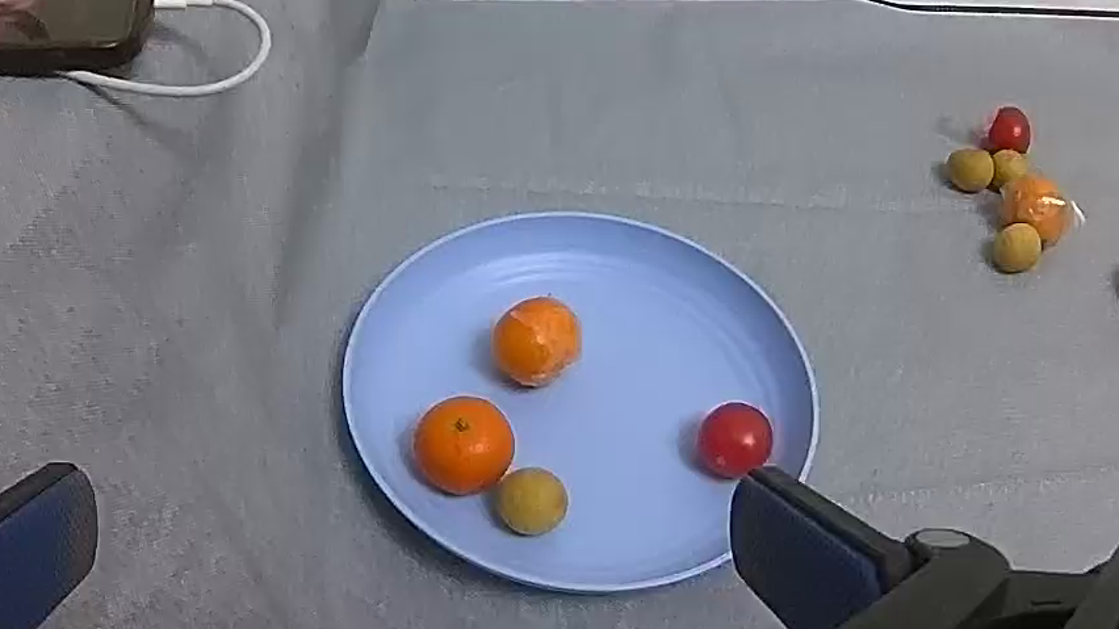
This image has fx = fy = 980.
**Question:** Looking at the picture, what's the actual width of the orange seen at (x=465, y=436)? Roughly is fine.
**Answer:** 4cm

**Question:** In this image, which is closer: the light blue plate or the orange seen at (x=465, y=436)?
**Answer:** The orange

